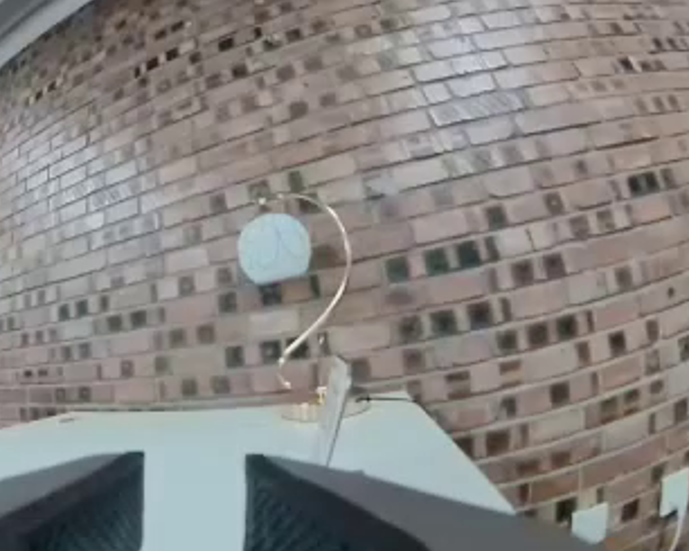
Q1. If I'm looking through this camera, how far away is the surface at (318, 163) (cm)? Return JSON.
A1. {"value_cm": 75.2}

Q2. How far is the surface at (136, 408) from me, looking through this camera (cm)? Return JSON.
A2. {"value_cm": 66.5}

Q3. Tell me whether the surface at (167, 545) is closer to the camera than the surface at (169, 396). Return JSON.
A3. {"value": true}

Q4. How far does the camera sit from the surface at (3, 253) (cm)? Return JSON.
A4. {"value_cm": 72.0}

Q5. Could you work out the distance between the surface at (167, 545) and the surface at (244, 311) (cm)? Return JSON.
A5. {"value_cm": 54.8}

Q6. Camera distance of the surface at (244, 311) (cm)? Return JSON.
A6. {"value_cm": 70.5}

Q7. Please tell me the depth of the surface at (156, 237) as seen from the camera. I need it in cm. Return JSON.
A7. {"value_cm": 72.9}

